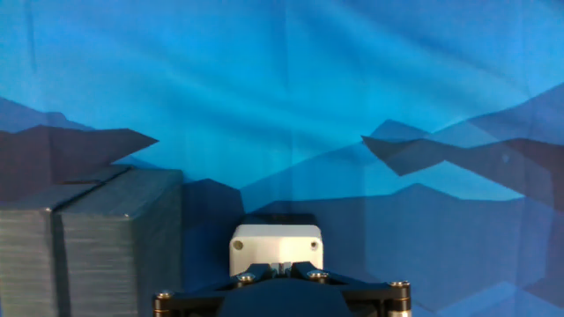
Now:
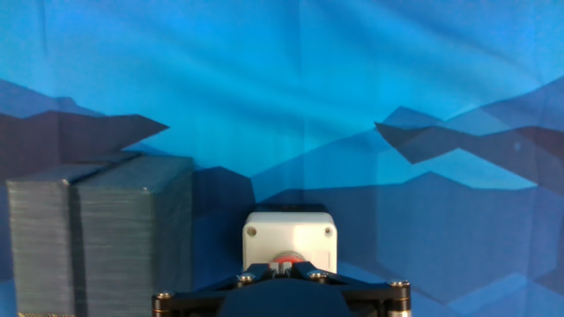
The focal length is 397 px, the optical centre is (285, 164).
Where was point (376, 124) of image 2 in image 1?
[363, 137]
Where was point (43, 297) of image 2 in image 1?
out of view
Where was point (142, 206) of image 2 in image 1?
[124, 232]
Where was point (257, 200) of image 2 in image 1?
[247, 211]
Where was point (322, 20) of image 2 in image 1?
[309, 34]
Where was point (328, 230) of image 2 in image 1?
[314, 243]
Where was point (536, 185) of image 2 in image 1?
[523, 196]
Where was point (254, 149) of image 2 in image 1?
[242, 162]
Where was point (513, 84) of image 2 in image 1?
[500, 97]
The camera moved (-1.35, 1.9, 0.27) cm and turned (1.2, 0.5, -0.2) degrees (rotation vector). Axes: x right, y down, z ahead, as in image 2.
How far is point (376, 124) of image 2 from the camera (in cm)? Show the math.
Same point in image 1: (363, 137)
Lens distortion: small
With the camera's turn undone = (363, 137) rotated by (-1.2, -0.5, 0.2) degrees = (359, 146)
Shift in y = 146 - 124 = 22 px
Pixels from centre = 146 - 164 = -18 px
Depth = (focal length · move down - pixels from centre · move ahead) / shift = (397 · 1.9 - (-18) · 0.27) / 22 = (754.3 - (-4.86)) / 22 = 759.16 / 22 = 34.5 cm
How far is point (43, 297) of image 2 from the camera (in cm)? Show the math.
Same point in image 1: out of view, so can't triangulate
Depth ≈ 21.3 cm
